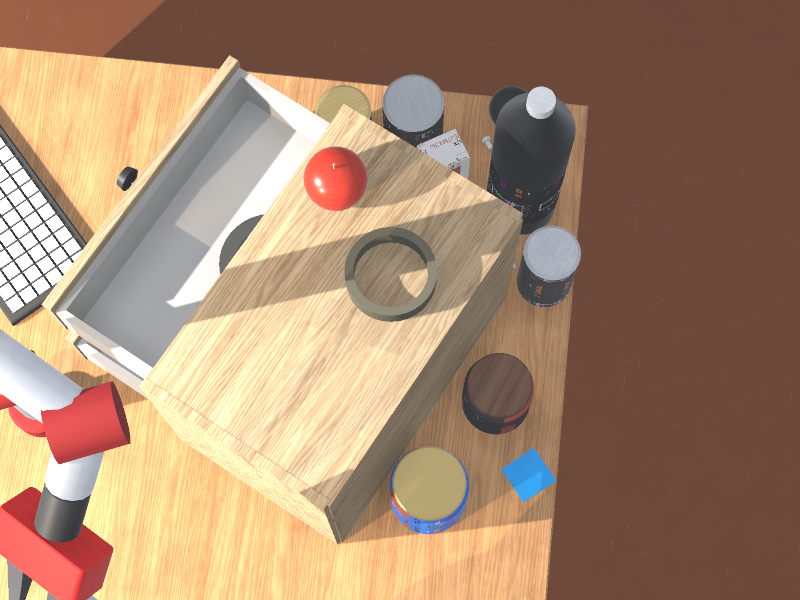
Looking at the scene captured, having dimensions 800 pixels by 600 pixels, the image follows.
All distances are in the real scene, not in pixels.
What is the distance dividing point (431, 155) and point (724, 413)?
1.216 meters

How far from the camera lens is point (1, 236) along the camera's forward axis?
1838 mm

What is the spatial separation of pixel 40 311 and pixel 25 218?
0.386 feet

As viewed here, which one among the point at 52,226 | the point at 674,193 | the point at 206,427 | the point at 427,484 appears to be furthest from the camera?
the point at 674,193

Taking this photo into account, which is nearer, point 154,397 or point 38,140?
point 154,397

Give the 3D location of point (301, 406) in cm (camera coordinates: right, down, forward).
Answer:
(-9.9, 10.7, 149.9)

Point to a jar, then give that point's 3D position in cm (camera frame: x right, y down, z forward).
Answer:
(497,393), at (11.1, 10.6, 169.9)

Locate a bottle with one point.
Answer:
(531,155)

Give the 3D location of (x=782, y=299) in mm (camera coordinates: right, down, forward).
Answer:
(703, -1, 2751)

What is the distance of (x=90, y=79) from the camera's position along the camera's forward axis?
6.279 ft

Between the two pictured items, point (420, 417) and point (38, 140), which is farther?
point (38, 140)

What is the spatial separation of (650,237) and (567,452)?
0.438 m

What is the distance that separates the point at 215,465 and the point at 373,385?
1.145ft

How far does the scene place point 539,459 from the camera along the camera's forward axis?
1.770 m

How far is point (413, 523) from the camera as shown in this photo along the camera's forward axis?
5.520ft

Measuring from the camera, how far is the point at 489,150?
1.877 meters

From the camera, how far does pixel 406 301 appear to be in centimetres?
152.9

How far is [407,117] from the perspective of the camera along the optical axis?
177.7cm

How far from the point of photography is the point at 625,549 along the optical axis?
103.39 inches
